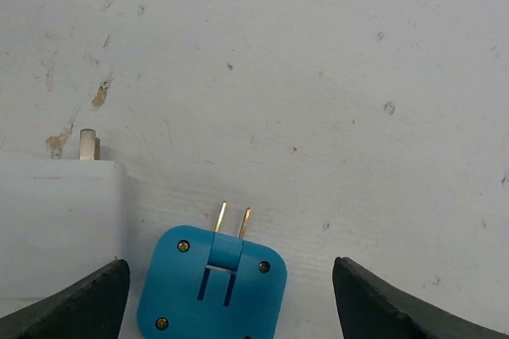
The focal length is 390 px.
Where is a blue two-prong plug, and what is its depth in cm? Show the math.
Pixel: (212, 293)
Edge pixels: (149, 265), (282, 296)
Span in pixels = √((282 - 149)² + (296 - 265)²) = 137 px
Actual span ≈ 6.4 cm
Distance from the camera = focal length × actual span / span in pixels = 390 × 6.4 / 137 = 18.2 cm
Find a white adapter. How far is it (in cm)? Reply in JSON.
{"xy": [51, 225], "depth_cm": 15.1}
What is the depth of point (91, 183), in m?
0.157
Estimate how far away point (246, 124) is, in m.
0.208
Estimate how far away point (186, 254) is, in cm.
17.6
